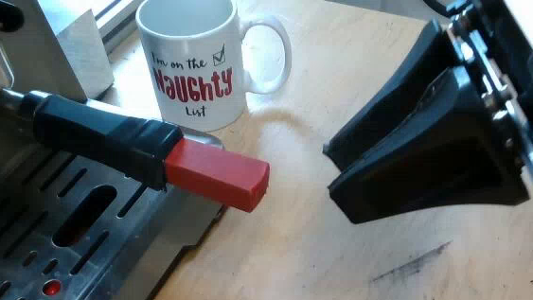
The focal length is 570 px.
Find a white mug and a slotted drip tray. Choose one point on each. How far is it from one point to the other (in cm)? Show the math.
White mug: pixel (205, 75), depth ≈ 46.7 cm
Slotted drip tray: pixel (70, 238), depth ≈ 37.3 cm
Gap in the image plane ≈ 15.1 cm
Depth gap = 46.7 − 37.3 = 9.4 cm
Total distance = √(gap in the image plane² + depth gap²) = √(15.1² + 9.4²) = 17.8 cm
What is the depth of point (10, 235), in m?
0.369
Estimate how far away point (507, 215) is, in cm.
43.8
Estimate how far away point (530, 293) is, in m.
0.392
